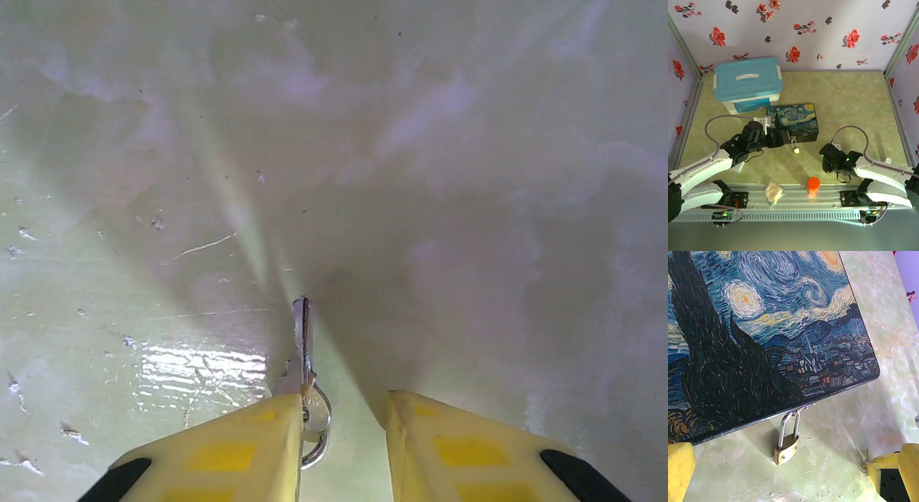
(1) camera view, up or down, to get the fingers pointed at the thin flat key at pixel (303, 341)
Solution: up
